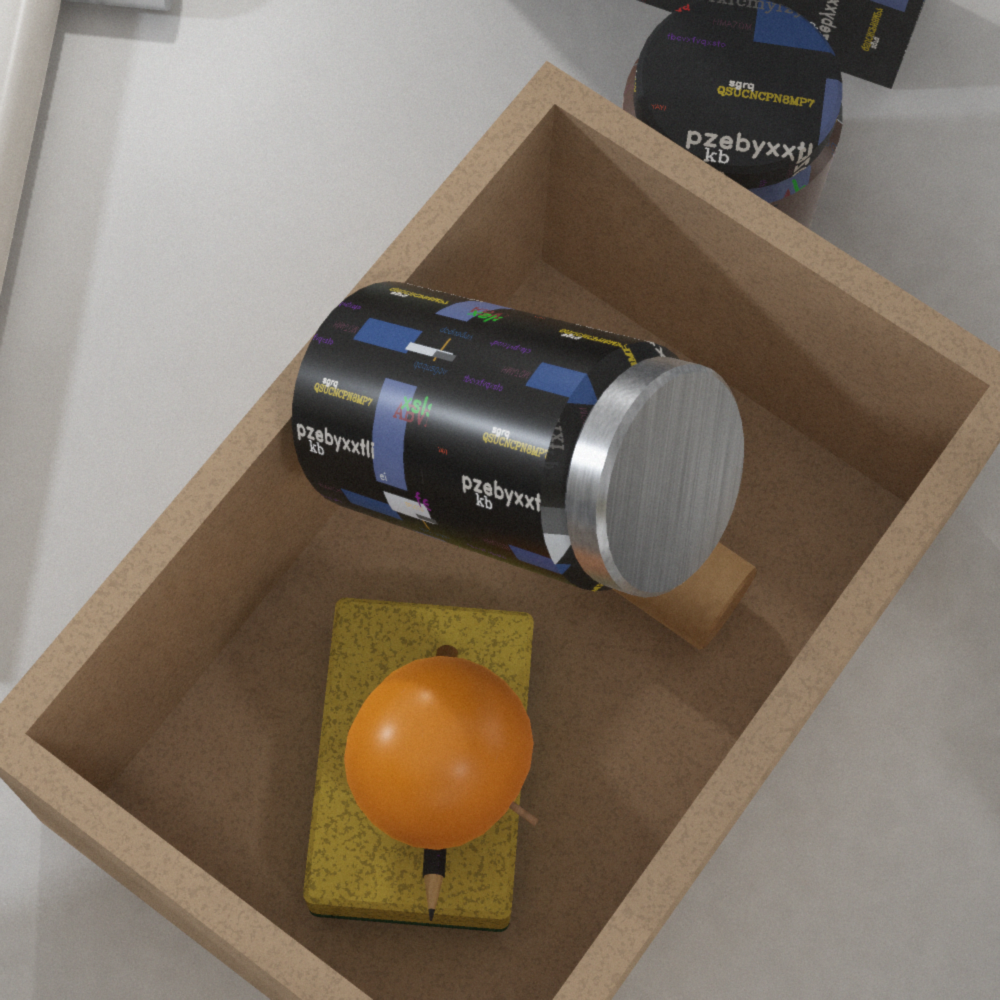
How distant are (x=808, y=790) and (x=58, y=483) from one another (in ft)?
0.993

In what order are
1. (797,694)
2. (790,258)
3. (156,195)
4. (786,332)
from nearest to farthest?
(797,694)
(790,258)
(786,332)
(156,195)

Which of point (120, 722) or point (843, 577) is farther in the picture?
point (843, 577)

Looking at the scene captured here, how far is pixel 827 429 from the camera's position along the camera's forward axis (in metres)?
0.782

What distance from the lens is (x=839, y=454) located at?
31.22 inches

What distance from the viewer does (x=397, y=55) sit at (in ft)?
2.813

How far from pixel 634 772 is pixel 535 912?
0.203 ft

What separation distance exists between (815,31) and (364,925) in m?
0.357

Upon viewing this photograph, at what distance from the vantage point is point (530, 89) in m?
0.715

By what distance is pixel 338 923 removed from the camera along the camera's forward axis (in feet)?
2.396

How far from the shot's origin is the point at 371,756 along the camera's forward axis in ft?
2.135

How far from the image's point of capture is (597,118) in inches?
28.01

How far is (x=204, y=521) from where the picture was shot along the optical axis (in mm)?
658

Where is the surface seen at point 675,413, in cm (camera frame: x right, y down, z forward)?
(5.1, -2.5, 59.9)

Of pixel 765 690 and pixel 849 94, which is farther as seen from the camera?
pixel 849 94

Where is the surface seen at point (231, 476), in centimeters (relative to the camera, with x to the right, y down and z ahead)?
(-8.6, -0.7, 66.3)

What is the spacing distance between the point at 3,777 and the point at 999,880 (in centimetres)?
34.9
